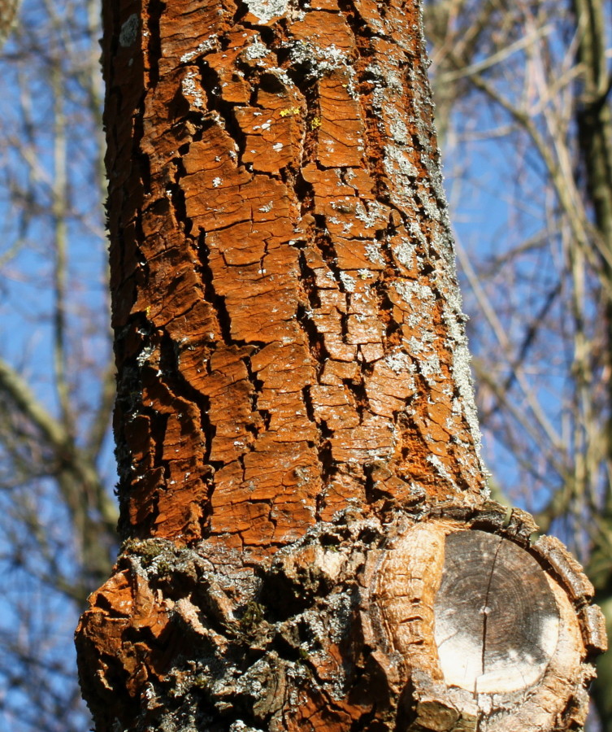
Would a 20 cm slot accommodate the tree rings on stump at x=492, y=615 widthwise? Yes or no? Yes.
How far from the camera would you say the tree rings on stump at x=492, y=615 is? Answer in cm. Roughly 96.6 cm.
